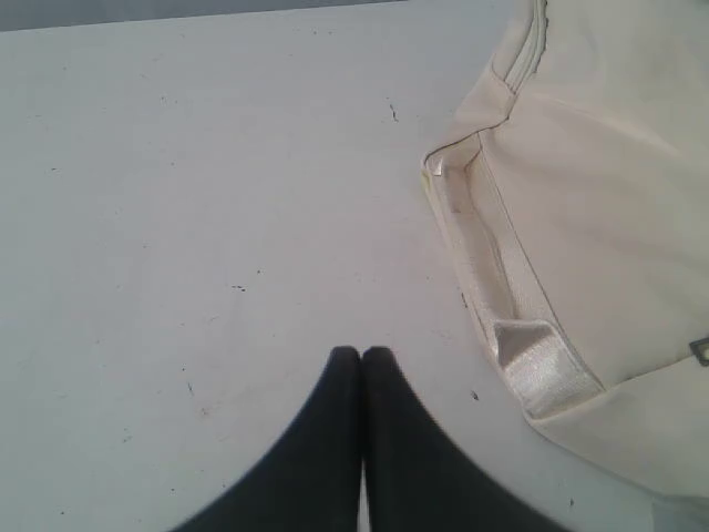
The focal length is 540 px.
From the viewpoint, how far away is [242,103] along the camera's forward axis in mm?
478

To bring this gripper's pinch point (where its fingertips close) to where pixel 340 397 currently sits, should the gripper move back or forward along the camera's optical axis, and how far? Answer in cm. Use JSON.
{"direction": "back", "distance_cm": 2.8}

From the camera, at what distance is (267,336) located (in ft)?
0.955

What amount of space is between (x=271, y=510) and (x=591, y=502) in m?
0.212

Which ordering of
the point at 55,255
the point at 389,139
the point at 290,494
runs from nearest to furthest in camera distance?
the point at 290,494, the point at 55,255, the point at 389,139

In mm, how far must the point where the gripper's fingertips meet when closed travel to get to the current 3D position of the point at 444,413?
151

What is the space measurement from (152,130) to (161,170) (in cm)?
6.1

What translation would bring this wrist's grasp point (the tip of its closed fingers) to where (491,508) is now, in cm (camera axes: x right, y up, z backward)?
(1.4, 0.1, 5.6)

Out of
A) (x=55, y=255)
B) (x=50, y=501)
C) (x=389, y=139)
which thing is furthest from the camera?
(x=389, y=139)

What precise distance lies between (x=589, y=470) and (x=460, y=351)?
0.076 m

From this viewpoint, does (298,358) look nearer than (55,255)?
Yes

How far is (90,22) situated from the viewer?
2.135ft

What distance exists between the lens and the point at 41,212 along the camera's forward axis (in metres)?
0.369

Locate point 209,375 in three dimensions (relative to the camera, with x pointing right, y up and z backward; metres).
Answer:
(-0.072, -0.067, -0.274)

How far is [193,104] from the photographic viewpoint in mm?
478

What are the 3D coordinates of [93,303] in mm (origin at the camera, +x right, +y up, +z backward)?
(-146, -34, -309)

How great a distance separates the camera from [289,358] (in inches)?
11.09

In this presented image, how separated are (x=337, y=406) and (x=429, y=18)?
1.974ft

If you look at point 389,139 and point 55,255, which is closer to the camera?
point 55,255

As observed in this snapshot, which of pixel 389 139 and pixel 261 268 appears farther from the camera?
pixel 389 139

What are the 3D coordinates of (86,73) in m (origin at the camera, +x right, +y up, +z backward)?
(-0.254, 0.160, -0.525)

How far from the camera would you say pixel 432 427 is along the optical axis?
0.085 meters

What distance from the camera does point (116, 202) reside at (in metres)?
0.377

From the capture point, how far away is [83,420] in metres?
0.257

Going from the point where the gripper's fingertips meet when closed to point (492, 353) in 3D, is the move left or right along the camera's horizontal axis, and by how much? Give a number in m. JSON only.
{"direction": "right", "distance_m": 0.069}

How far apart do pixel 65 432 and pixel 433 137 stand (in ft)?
1.027

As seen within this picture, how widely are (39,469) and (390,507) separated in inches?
9.27
